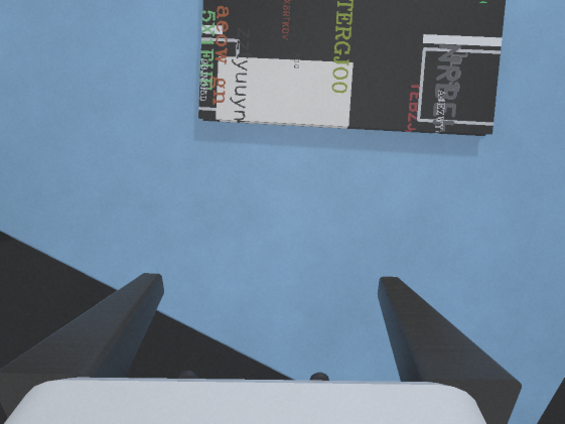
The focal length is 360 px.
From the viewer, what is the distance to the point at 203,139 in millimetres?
254

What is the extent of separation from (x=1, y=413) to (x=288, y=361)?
121.1 centimetres

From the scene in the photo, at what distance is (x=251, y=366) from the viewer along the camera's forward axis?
3.220 ft

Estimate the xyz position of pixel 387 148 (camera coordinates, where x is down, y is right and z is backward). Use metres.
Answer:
(-0.043, 0.072, -0.243)

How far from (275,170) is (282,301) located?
93mm

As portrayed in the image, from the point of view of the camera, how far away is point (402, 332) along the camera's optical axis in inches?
4.76

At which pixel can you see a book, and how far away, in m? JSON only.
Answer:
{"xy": [354, 45], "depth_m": 0.229}

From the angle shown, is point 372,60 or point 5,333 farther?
point 5,333

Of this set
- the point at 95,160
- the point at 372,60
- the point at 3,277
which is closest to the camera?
the point at 372,60

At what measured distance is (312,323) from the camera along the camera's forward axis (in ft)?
0.848

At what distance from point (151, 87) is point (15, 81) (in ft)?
0.321

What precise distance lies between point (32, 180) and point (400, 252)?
267 mm

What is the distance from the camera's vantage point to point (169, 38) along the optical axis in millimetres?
250

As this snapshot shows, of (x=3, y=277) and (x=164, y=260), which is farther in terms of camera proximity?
(x=3, y=277)

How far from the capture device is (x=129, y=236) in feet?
0.869

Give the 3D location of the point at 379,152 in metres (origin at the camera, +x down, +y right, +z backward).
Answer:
(-0.041, 0.066, -0.244)

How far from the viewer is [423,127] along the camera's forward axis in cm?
23.0

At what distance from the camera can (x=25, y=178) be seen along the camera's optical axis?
10.54 inches
